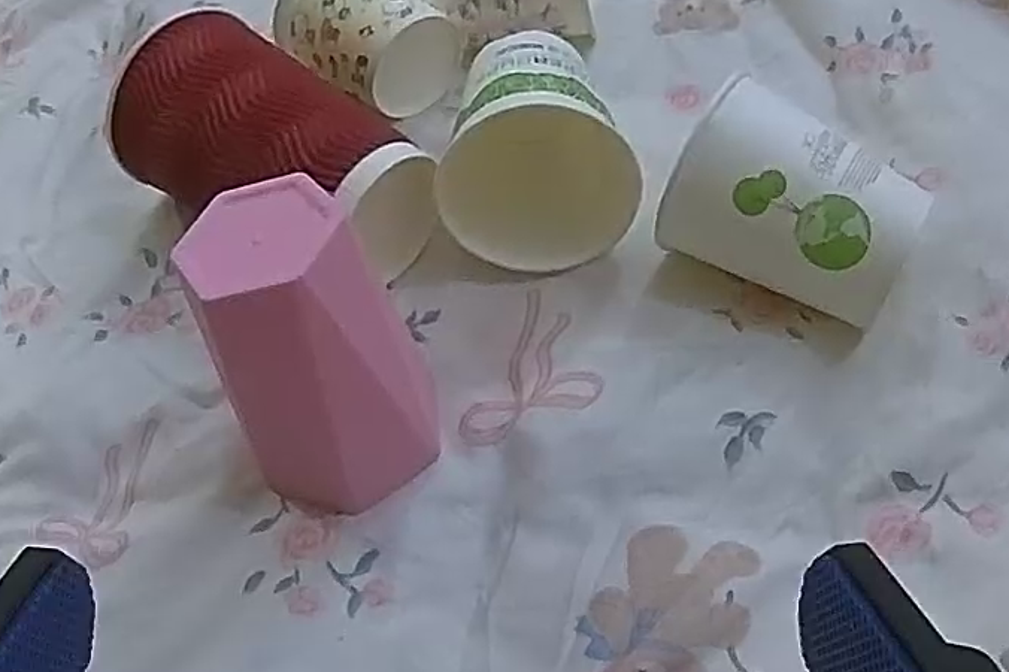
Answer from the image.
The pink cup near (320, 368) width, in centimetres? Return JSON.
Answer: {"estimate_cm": 5.6}
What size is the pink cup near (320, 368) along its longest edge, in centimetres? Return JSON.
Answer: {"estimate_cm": 10.9}
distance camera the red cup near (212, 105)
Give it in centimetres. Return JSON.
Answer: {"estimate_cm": 34.6}
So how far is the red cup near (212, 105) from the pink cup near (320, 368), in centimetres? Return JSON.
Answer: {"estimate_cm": 14.1}
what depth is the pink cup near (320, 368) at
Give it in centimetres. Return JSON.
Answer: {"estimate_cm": 25.8}
